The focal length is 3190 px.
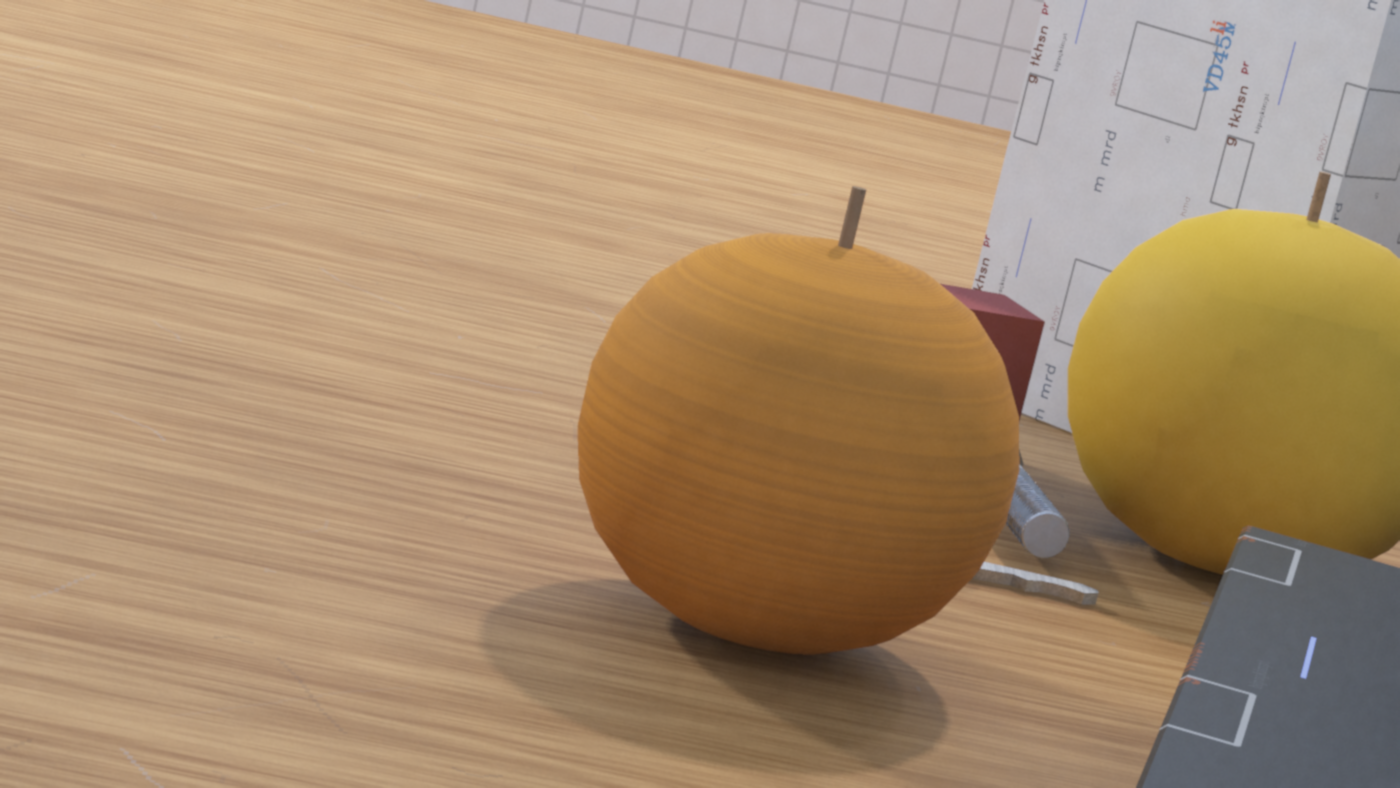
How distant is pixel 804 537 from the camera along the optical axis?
505 millimetres

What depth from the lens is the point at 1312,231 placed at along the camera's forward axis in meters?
0.646

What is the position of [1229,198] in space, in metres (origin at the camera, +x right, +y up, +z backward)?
(0.122, 0.045, -0.738)

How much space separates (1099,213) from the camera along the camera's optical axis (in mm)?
761

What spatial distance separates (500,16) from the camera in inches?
52.49

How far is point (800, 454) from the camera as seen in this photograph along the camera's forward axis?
502 millimetres

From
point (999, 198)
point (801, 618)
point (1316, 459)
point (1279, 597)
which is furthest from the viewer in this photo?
point (999, 198)

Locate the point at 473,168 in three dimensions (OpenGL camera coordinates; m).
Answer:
(-0.067, 0.067, -0.947)

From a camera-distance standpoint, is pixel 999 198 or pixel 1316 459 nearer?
pixel 1316 459

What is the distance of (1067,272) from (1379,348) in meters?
0.148

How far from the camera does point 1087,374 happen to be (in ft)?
2.137

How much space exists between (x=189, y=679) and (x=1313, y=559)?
0.583 feet

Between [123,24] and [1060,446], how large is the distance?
0.443 metres

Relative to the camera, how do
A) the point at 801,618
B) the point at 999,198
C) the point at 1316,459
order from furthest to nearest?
1. the point at 999,198
2. the point at 1316,459
3. the point at 801,618

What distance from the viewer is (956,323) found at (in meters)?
0.522

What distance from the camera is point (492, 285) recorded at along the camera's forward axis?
785 mm

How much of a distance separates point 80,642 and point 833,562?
12.0cm

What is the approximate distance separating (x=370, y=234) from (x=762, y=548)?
0.327 meters

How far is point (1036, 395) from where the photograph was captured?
774 millimetres

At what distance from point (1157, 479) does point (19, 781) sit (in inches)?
11.52

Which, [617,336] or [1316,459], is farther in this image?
[1316,459]

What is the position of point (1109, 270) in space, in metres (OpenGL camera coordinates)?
(0.097, 0.029, -0.760)

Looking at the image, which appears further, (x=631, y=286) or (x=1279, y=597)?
(x=631, y=286)
